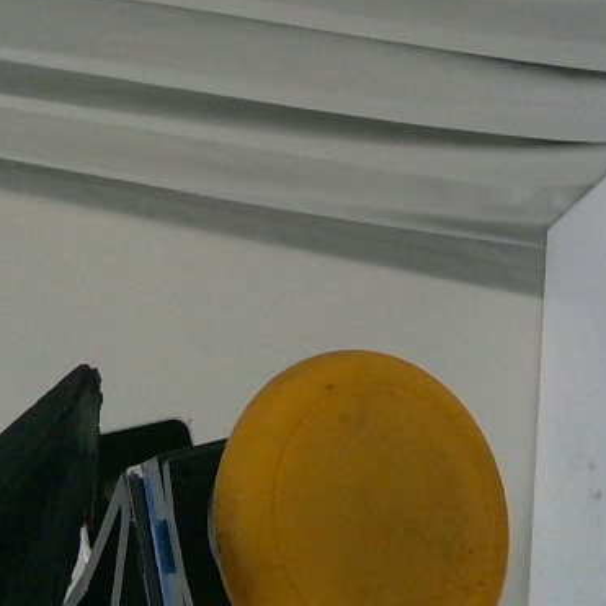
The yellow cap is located 0.8 inches from the end effector's fingertips.
